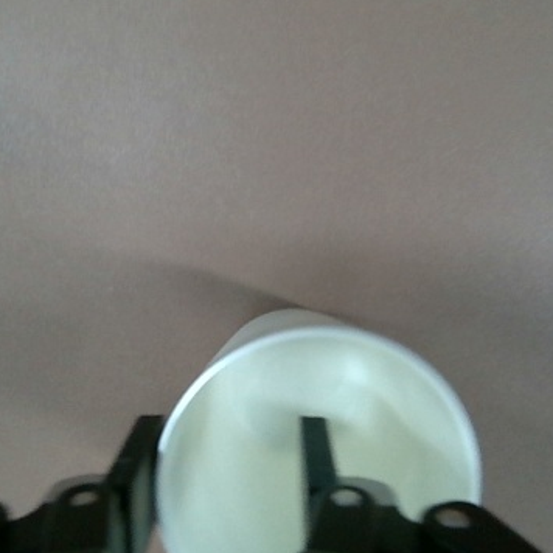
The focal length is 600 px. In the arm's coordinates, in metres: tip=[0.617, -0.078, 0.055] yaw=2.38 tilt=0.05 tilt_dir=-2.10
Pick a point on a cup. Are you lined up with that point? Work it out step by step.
Cup: at (387, 407)
Going straight down, the gripper lands at: (235, 437)
Offset right in the picture ≈ 0.048 m
Offset up in the picture ≈ 0.009 m
Picture right, in the arm's axes = (cos(yaw), sin(yaw)) = (cos(2.38), sin(2.38)) = (-0.724, 0.690)
Picture up, in the arm's axes = (-sin(yaw), cos(yaw)) = (-0.690, -0.724)
Move = offset right * picture right + offset up * picture up = 0.048 * (-0.724, 0.690) + 0.009 * (-0.690, -0.724) = (-0.041, 0.027) m
Target = tip + move = (0.617, -0.078) + (-0.041, 0.027) = (0.576, -0.051) m
Distance to move = sqrt((-0.041)^2 + 0.027^2) = 0.049 m
Lined up (within 0.02 m)? 0.049 >= 0.02, so no
